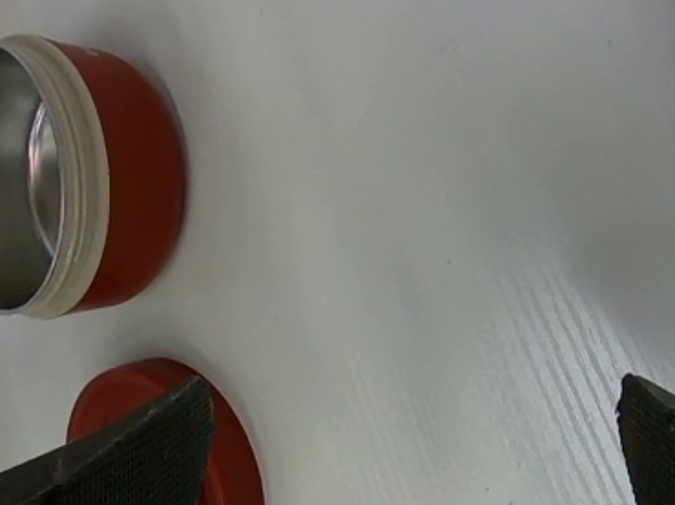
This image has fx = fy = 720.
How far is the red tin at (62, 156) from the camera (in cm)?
28.7
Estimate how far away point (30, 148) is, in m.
0.337
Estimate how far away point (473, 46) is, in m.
0.221
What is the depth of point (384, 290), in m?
0.251
